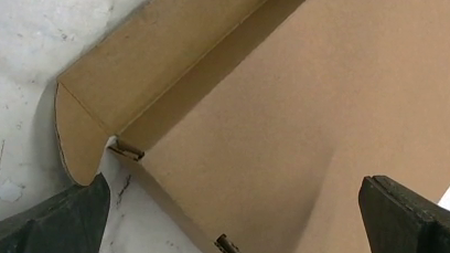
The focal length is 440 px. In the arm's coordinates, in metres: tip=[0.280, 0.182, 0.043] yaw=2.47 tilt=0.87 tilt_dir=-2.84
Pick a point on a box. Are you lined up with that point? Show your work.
Box: pixel (269, 83)
Spot straight below the gripper: (233, 183)
Error right in the picture ≈ 0.014 m
Error up in the picture ≈ 0.034 m
Picture right, in the arm's axes = (cos(yaw), sin(yaw)) = (cos(2.47), sin(2.47)) = (-0.783, 0.622)
Picture up, in the arm's axes = (-sin(yaw), cos(yaw)) = (-0.622, -0.783)
Move = error right * picture right + error up * picture up = 0.014 * (-0.783, 0.622) + 0.034 * (-0.622, -0.783) = (-0.032, -0.018) m
Target = tip + move = (0.280, 0.182) + (-0.032, -0.018) = (0.248, 0.164) m
Length of the move = sqrt((-0.032)^2 + (-0.018)^2) = 0.037 m
Lined up (within 0.02 m)? 0.037 >= 0.02, so no
